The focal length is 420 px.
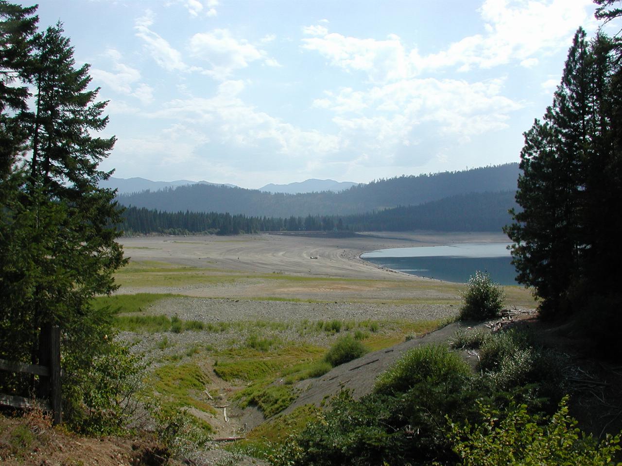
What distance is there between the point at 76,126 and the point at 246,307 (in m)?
23.1

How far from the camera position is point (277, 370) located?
67.4 ft

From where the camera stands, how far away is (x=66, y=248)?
729 cm

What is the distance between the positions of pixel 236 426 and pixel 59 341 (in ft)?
28.5

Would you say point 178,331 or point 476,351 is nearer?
point 476,351

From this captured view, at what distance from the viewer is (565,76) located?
1695 cm

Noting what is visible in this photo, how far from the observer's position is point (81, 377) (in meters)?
7.43

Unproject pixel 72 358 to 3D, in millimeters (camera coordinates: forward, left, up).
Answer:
(7430, 4231, -2230)

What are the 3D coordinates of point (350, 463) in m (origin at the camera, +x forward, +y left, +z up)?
(7.02, -0.66, -3.87)

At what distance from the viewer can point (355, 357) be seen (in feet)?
57.5

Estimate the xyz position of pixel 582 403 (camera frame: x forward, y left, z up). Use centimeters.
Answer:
(817, -530, -333)

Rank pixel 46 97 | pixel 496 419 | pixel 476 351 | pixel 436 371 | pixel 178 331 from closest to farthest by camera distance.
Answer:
pixel 496 419 < pixel 436 371 < pixel 476 351 < pixel 46 97 < pixel 178 331

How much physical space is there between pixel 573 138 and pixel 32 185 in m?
18.5

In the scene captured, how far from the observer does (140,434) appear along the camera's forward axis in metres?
8.22

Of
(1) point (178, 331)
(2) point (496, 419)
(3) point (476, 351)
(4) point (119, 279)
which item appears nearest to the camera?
(2) point (496, 419)

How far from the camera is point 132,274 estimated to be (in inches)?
2420

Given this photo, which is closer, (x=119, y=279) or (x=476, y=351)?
(x=476, y=351)

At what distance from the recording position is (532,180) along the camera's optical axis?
57.2 ft

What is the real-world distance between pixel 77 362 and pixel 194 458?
307cm

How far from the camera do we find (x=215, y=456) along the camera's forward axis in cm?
945

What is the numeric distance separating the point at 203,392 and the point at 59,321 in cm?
1153

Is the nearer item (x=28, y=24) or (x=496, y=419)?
(x=496, y=419)

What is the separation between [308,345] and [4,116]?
18.2m
